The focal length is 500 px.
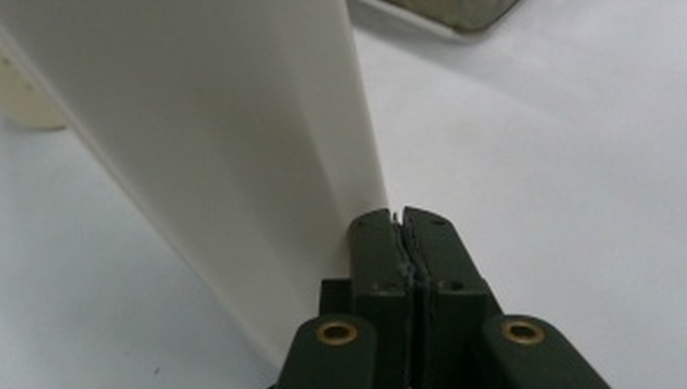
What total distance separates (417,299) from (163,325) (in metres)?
0.124

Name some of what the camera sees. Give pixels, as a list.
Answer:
- white bottle [209,96]

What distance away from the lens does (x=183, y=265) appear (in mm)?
189

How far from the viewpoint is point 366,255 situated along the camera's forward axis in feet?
0.297

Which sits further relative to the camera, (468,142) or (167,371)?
(468,142)

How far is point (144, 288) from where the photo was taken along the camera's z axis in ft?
0.607

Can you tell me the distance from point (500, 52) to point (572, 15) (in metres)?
0.039

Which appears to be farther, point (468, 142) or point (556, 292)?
point (468, 142)

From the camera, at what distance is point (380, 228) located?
0.349 ft

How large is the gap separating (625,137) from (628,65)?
39 millimetres

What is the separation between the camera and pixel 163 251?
0.636ft

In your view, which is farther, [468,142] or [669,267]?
[468,142]

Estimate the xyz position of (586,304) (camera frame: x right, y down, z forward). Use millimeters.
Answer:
(76, 34, 154)

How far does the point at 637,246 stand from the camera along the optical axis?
0.162 metres

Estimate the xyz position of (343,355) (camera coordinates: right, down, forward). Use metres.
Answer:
(0.000, 0.021, 0.065)

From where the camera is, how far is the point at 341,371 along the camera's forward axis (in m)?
0.062

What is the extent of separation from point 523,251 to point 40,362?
0.565 feet

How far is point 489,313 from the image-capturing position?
7.6 cm
